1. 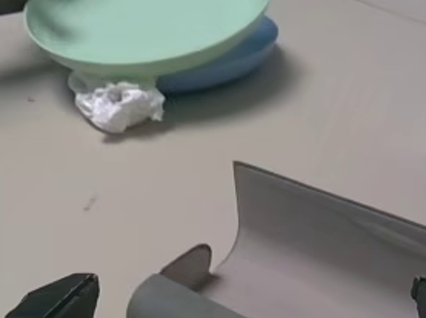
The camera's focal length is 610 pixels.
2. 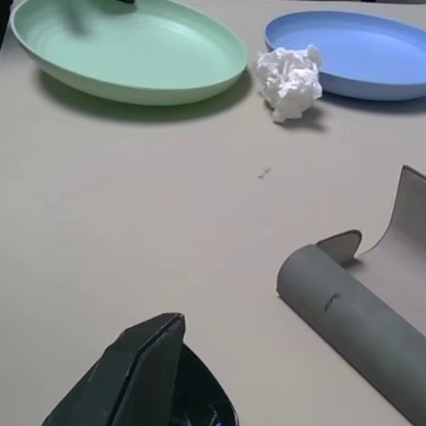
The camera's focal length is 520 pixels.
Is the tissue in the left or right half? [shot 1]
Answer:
left
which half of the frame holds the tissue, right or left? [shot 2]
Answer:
right
